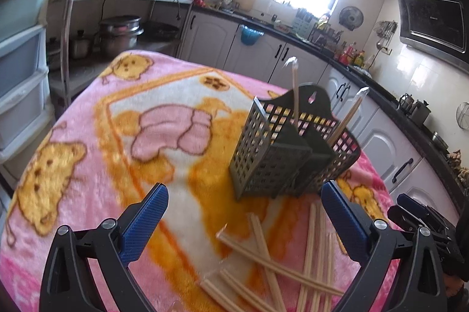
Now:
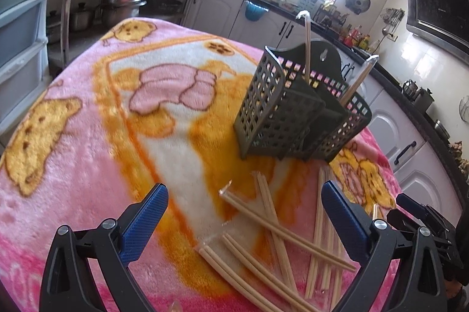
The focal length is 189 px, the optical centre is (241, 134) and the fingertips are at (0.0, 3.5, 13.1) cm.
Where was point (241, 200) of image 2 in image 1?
[236, 240]
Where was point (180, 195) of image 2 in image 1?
[182, 237]
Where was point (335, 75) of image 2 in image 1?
[326, 113]
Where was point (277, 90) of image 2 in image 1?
[265, 145]
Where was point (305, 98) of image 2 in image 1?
[292, 149]
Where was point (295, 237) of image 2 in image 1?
[286, 270]
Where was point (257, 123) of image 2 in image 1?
[249, 171]
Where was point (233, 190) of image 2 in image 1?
[229, 232]
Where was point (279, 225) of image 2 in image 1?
[271, 261]
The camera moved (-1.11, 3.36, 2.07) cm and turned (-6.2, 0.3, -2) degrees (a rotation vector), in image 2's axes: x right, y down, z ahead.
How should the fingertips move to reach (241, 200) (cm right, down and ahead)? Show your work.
Same point in image 1: (236, 240)
Lens distortion: too large to triangulate
Depth ≈ 18.5 cm
Right of the camera ≈ 0.0 cm
Down from the camera ≈ 6.8 cm
Offset = (right, down, depth) − fingertips = (0.0, 6.8, 18.5) − (0.0, 3.5, 13.1) = (0.0, 3.3, 5.4) cm
If I closed now, would that point be between the fingertips? no
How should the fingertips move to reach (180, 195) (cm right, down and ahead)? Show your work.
Same point in image 1: (182, 237)
Lens distortion: too large to triangulate
Depth ≈ 17.2 cm
Right of the camera ≈ -6.0 cm
Down from the camera ≈ 6.0 cm
Offset = (right, down, depth) − fingertips = (-6.0, 6.0, 17.2) − (0.0, 3.5, 13.1) = (-6.0, 2.5, 4.1) cm
If I closed now, would that point be between the fingertips? no
